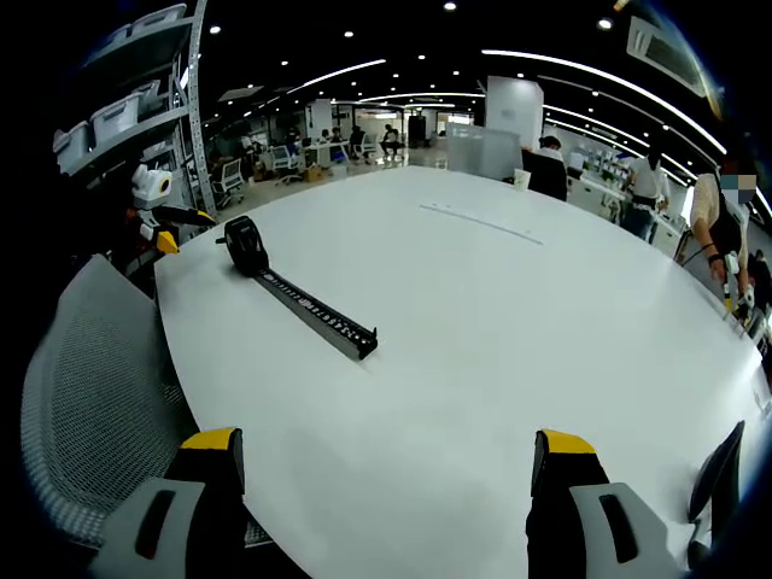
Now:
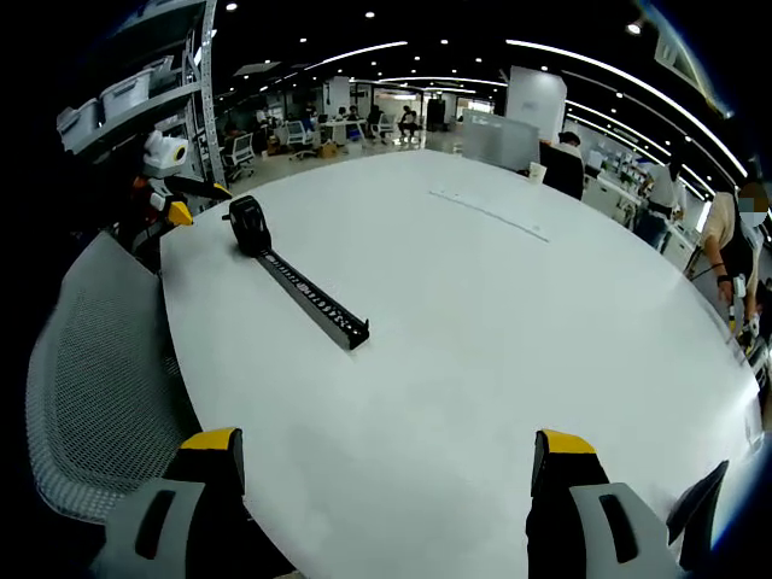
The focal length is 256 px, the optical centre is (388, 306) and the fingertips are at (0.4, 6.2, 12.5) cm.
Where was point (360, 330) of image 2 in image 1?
[368, 339]
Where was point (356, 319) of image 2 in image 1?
[363, 329]
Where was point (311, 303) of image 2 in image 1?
[315, 317]
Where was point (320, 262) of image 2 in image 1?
[319, 278]
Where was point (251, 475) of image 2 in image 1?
[251, 479]
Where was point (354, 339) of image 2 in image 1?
[363, 349]
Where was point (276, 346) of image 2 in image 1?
[282, 361]
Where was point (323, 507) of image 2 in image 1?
[325, 512]
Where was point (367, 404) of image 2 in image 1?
[372, 413]
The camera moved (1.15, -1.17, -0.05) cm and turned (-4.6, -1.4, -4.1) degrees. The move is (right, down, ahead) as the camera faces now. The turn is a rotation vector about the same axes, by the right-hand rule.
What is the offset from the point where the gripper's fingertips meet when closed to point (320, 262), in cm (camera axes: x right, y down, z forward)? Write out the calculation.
In image 1: (319, 278)
Lens distortion: small
Corrected for the turn = (319, 278) rotated by (4.6, 1.4, 4.1) degrees = (328, 253)
Parallax in y = 253 - 262 = -9 px, too small to triangulate
Estimated depth ≈ 33.8 cm
Right of the camera ≈ -9.4 cm
Down from the camera ≈ -6.1 cm
Offset = (right, down, depth) - fingertips = (-9.4, -6.1, 33.8) - (0.4, 6.2, 12.5) = (-9.8, -12.3, 21.3) cm
Between the fingers? no
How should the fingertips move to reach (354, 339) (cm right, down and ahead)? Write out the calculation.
In image 1: (363, 349)
Lens distortion: small
Corrected for the turn = (363, 349) rotated by (4.6, 1.4, 4.1) degrees = (367, 326)
Parallax in x = 367 - 354 = 13 px
Pixels from centre = 367 - 388 = -21 px
Depth = (focal length · move right - pixels from centre · move ahead) / parallax = (256 · 1.15 - (-21) · (-0.05)) / 13 = (294.4 - 1.05) / 13 = 293.35 / 13 = 22.6 cm
Right of the camera = (x - centre x) · depth / focal length = (354 - 388) · 22.6 / 256 = -3.0 cm
Down from the camera = (y - centre y) · depth / focal length = (339 - 306) · 22.6 / 256 = 2.9 cm
Offset = (right, down, depth) - fingertips = (-3.0, 2.9, 22.6) - (0.4, 6.2, 12.5) = (-3.4, -3.3, 10.1) cm
Between the fingers? no
